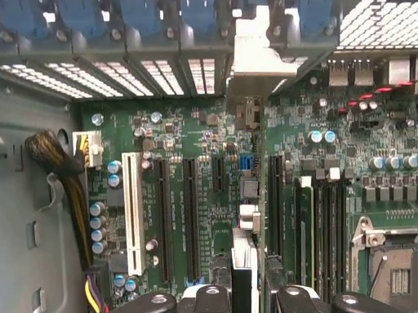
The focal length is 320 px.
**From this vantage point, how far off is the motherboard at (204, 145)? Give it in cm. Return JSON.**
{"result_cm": 23.5}

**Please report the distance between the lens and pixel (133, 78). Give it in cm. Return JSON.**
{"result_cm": 17.4}

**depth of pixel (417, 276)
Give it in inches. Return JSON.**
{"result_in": 9.0}

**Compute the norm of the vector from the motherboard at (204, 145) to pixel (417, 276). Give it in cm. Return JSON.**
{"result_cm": 19.0}

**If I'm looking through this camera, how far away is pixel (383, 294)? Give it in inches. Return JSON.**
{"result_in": 9.1}

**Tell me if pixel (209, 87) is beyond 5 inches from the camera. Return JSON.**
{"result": true}

